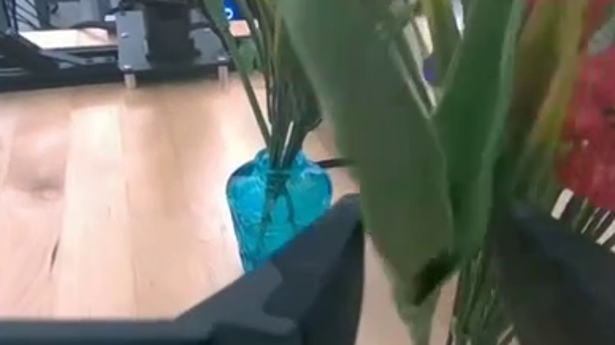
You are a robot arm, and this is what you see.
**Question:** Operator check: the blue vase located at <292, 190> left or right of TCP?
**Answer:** left

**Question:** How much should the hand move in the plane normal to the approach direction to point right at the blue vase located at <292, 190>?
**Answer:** 7.0 centimeters left, 9.6 centimeters down

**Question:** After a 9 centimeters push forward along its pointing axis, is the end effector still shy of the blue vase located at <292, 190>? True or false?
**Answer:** true

